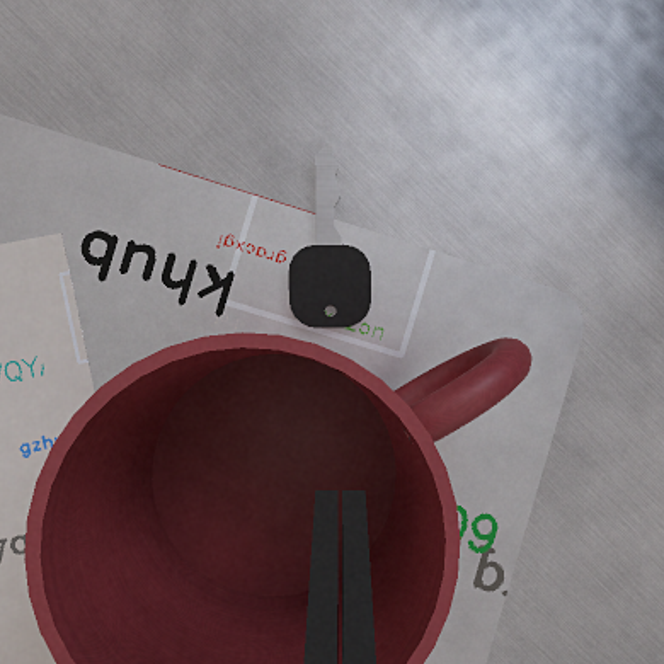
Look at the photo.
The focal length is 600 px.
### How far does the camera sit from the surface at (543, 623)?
20.0 cm.

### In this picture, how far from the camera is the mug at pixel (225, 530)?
19.3 cm.

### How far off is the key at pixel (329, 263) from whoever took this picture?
19.9 cm.

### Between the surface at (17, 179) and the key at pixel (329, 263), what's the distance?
10.5 cm.

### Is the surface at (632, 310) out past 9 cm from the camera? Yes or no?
Yes.

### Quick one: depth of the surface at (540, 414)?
20.2 cm.

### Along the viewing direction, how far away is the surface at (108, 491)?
15.3 cm.

